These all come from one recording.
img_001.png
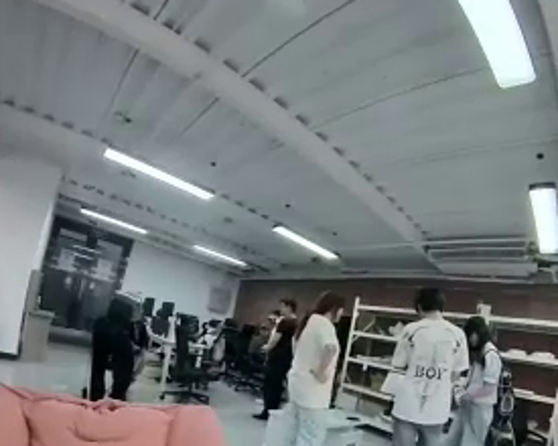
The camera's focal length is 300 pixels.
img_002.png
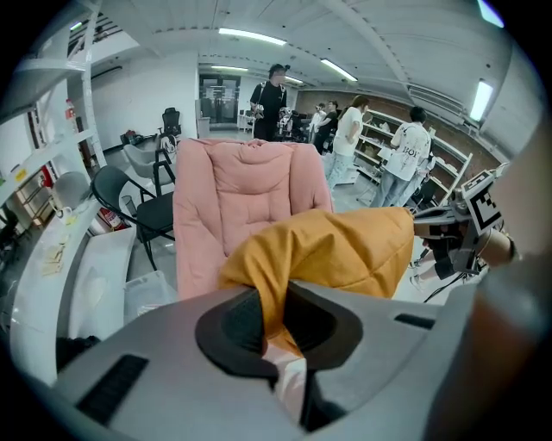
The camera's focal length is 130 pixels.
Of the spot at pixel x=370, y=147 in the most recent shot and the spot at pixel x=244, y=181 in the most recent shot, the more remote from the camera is the spot at pixel x=370, y=147 in the most recent shot.
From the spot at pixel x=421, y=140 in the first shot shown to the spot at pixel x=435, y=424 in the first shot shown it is 2.2 meters.
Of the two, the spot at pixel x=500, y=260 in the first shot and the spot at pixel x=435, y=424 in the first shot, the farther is the spot at pixel x=500, y=260 in the first shot.
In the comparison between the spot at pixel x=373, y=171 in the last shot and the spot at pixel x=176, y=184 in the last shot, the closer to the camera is the spot at pixel x=176, y=184 in the last shot.
